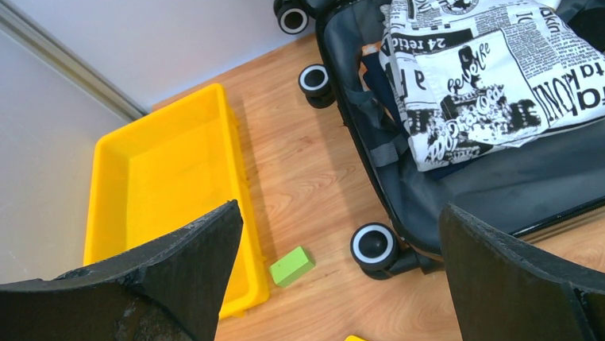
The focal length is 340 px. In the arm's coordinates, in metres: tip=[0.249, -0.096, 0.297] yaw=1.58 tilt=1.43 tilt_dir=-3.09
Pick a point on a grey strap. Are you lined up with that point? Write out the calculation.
Grey strap: at (387, 153)
Going straight down, the gripper lands at: (414, 309)
Error right in the image ≈ -0.004 m
Error up in the image ≈ 0.146 m
Image right, in the arm's axes = (cos(yaw), sin(yaw)) = (cos(1.58), sin(1.58)) = (-0.009, 1.000)
Image up, in the arm's axes = (-sin(yaw), cos(yaw)) = (-1.000, -0.009)
Move = error right × image right + error up × image up = -0.004 × (-0.009, 1.000) + 0.146 × (-1.000, -0.009) = (-0.146, -0.005) m
Goal = tip + move = (0.249, -0.096) + (-0.146, -0.005) = (0.103, -0.101) m
Distance to move = √((-0.146)² + (-0.005)²) = 0.146 m
Lined up (within 0.02 m)? 0.146 ≥ 0.02, so no
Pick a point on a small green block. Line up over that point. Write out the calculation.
Small green block: at (295, 264)
Going straight down, the gripper lands at: (414, 309)
Error right in the image ≈ -0.136 m
Error up in the image ≈ 0.053 m
Image right, in the arm's axes = (cos(yaw), sin(yaw)) = (cos(1.58), sin(1.58)) = (-0.009, 1.000)
Image up, in the arm's axes = (-sin(yaw), cos(yaw)) = (-1.000, -0.009)
Move = error right × image right + error up × image up = -0.136 × (-0.009, 1.000) + 0.053 × (-1.000, -0.009) = (-0.052, -0.136) m
Goal = tip + move = (0.249, -0.096) + (-0.052, -0.136) = (0.197, -0.232) m
Distance to move = √((-0.052)² + (-0.136)²) = 0.146 m
Lined up before moving (within 0.02 m)? 0.146 ≥ 0.02, so no
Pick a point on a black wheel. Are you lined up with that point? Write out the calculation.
Black wheel: at (375, 246)
Going straight down, the gripper lands at: (414, 309)
Error right in the image ≈ -0.030 m
Error up in the image ≈ 0.057 m
Image right, in the arm's axes = (cos(yaw), sin(yaw)) = (cos(1.58), sin(1.58)) = (-0.009, 1.000)
Image up, in the arm's axes = (-sin(yaw), cos(yaw)) = (-1.000, -0.009)
Move = error right × image right + error up × image up = -0.030 × (-0.009, 1.000) + 0.057 × (-1.000, -0.009) = (-0.057, -0.031) m
Goal = tip + move = (0.249, -0.096) + (-0.057, -0.031) = (0.192, -0.127) m
Distance to move = √((-0.057)² + (-0.031)²) = 0.065 m
Lined up (within 0.02 m)? 0.065 ≥ 0.02, so no
